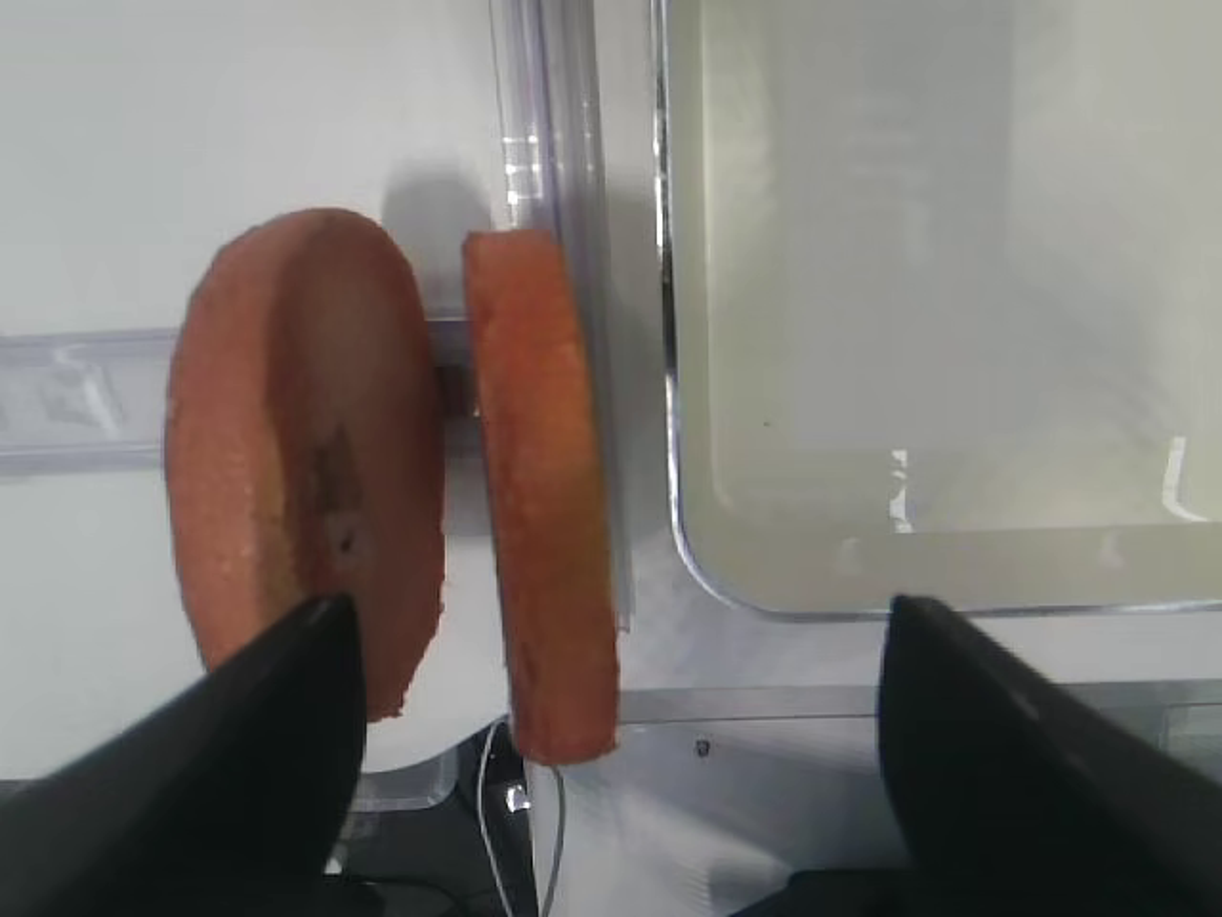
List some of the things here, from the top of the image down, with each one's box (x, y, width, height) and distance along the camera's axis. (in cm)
1. clear plastic tray: [657, 0, 565, 615]; 21.3 cm
2. clear plastic strip: [489, 0, 145, 630]; 20.3 cm
3. brown curved block: [166, 210, 277, 510]; 13.8 cm
4. brown curved block: [464, 231, 155, 533]; 13.3 cm
5. clear plastic strip: [0, 319, 470, 159]; 23.3 cm

